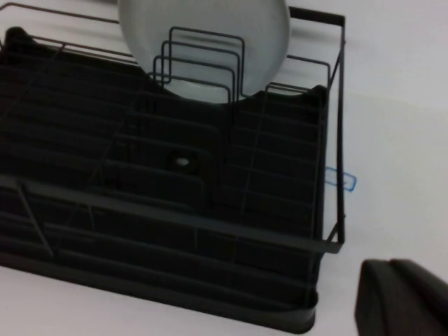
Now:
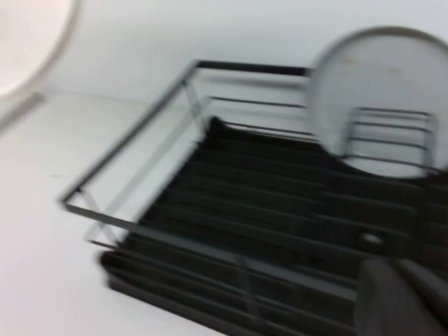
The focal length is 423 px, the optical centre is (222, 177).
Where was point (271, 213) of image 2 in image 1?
[79, 137]
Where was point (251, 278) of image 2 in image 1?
[50, 207]
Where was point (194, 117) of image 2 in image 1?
out of view
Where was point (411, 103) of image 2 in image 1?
[224, 25]
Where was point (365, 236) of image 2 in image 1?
[177, 157]
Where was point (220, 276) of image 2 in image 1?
[10, 207]
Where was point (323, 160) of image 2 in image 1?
[139, 83]
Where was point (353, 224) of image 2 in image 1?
[164, 147]
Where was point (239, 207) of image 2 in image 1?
[41, 131]
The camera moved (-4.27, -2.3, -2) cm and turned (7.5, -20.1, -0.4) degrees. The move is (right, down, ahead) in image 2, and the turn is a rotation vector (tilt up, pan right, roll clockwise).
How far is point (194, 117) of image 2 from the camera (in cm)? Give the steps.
In image 1: out of view, so can't triangulate
Depth by eye ≈ 63.3 cm
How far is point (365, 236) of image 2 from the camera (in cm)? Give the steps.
In image 1: (177, 157)
Lens distortion: small
With the camera's turn undone = (177, 157) rotated by (-7.5, 20.1, 0.4) degrees = (328, 213)
Parallax in x = 328 − 365 = -37 px
Pixels from centre = 328 − 222 = 106 px
Depth = (focal length × move right − pixels from centre × move ahead) / parallax = (423 × (-4.27) − 106 × (-2)) / (-37) = (-1806.21 − (-212)) / (-37) = -1594.21 / (-37) = 43.1 cm
